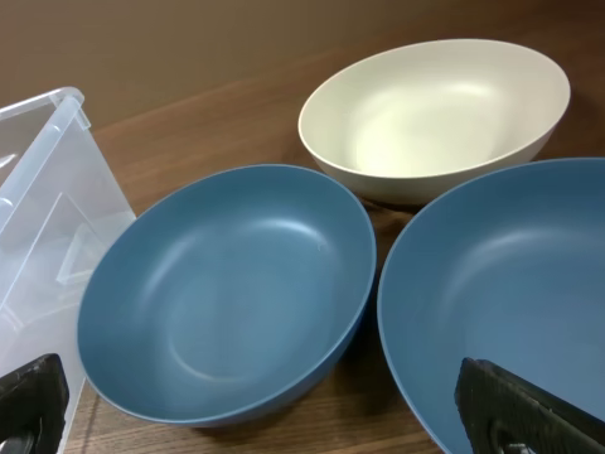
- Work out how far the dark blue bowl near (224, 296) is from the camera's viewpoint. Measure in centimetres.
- 30.1 cm
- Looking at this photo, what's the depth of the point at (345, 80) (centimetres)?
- 39.5 cm
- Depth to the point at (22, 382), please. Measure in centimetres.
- 7.4 cm
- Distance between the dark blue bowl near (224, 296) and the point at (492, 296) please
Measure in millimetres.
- 178 mm
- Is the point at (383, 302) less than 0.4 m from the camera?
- yes
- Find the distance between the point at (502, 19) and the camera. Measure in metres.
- 0.507 m
